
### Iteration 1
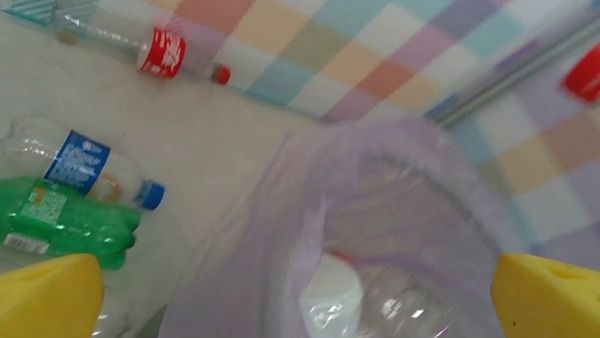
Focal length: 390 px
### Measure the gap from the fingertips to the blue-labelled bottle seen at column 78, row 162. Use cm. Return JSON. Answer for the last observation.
{"answer_cm": 34.6}


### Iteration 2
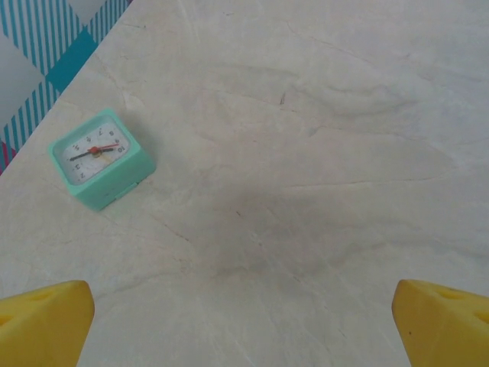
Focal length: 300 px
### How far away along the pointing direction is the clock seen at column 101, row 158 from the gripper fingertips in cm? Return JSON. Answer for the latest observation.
{"answer_cm": 14.4}

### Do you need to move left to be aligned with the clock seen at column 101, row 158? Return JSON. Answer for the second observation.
{"answer": true}

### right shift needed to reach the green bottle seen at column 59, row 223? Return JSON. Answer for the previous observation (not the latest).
{"answer": false}

